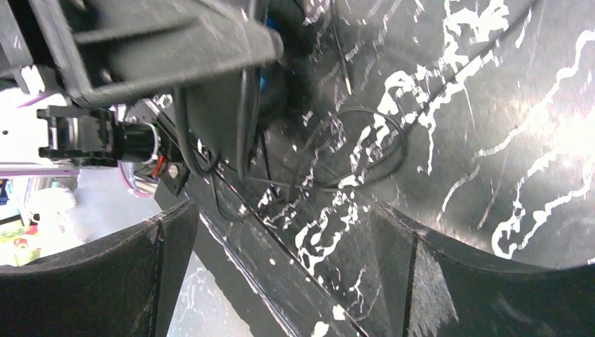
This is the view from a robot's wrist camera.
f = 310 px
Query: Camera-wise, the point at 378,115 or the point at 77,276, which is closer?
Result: point at 77,276
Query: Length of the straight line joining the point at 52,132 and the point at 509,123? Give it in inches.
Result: 18.4
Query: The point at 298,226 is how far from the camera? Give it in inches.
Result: 13.1
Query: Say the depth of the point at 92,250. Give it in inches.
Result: 3.3
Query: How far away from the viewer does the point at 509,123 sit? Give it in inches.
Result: 8.7
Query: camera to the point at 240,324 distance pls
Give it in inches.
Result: 15.2
